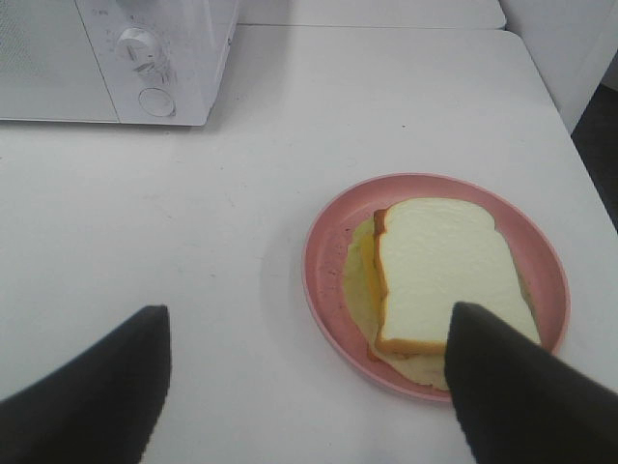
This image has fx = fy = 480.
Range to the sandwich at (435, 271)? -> 36.0 cm
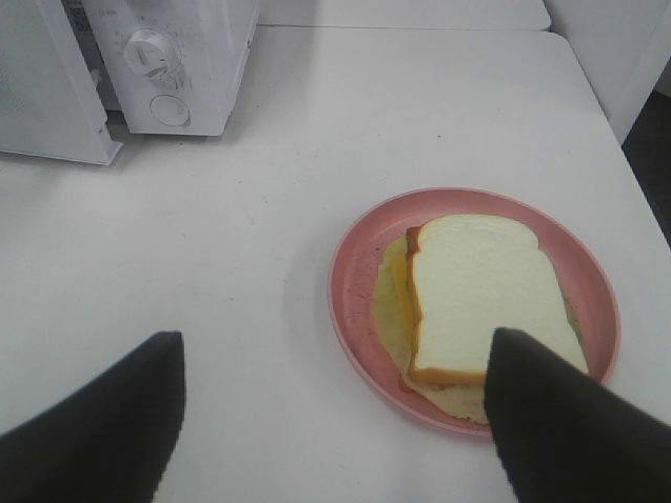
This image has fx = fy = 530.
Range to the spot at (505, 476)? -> 33.6 cm
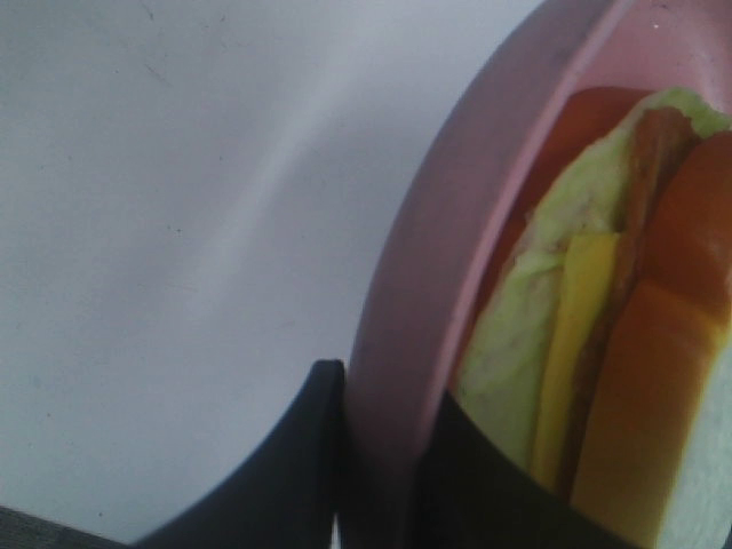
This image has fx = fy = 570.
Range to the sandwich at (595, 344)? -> 11.9 cm
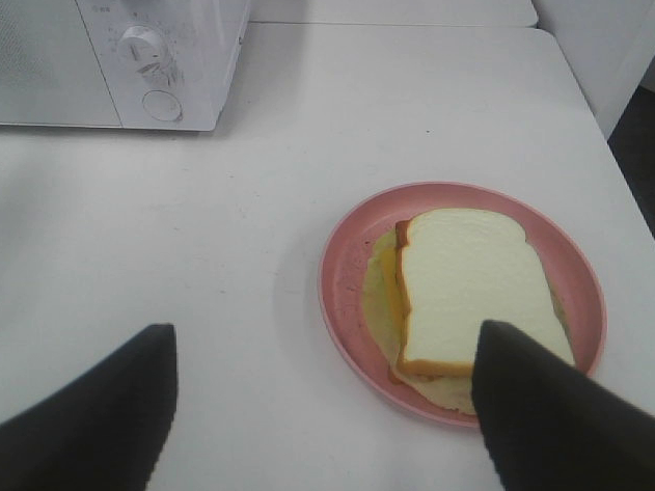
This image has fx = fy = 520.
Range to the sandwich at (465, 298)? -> 35.7 cm
